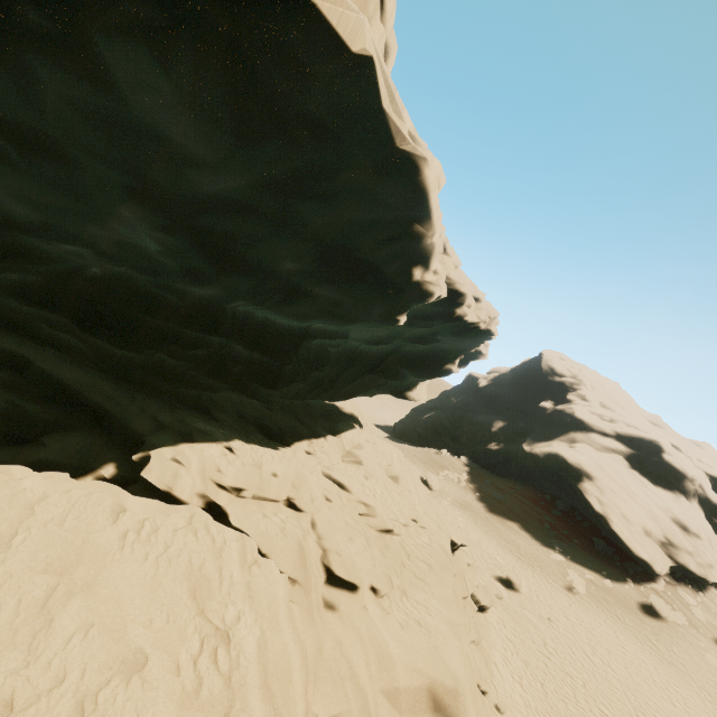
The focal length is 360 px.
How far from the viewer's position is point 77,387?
10.0 m

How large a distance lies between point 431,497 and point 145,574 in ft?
109

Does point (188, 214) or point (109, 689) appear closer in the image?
point (109, 689)

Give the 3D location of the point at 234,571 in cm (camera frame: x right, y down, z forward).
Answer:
(-167, 288, 484)

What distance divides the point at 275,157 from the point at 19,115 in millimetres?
2967

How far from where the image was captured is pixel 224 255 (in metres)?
6.72

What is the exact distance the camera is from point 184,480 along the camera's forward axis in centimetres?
862

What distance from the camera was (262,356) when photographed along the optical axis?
1182cm

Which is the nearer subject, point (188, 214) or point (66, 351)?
point (188, 214)

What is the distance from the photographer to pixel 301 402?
19938mm

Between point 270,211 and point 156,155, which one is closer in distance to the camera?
point 156,155

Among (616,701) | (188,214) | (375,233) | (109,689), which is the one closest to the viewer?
(109,689)

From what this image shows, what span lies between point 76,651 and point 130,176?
5567 mm

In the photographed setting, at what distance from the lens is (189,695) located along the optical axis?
3.30 meters

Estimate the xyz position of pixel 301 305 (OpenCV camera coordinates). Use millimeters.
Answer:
(-1463, -1377, 9273)

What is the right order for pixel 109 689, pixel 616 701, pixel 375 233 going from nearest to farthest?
pixel 109 689 → pixel 375 233 → pixel 616 701

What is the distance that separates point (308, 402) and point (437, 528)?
9.82m

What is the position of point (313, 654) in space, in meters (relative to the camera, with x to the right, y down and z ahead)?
(-0.85, 5.56, 6.72)

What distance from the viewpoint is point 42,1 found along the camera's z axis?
3119mm

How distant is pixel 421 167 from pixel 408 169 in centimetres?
21

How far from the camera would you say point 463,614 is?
408 inches

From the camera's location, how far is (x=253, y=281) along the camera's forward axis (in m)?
7.93

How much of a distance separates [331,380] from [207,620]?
44.9 ft
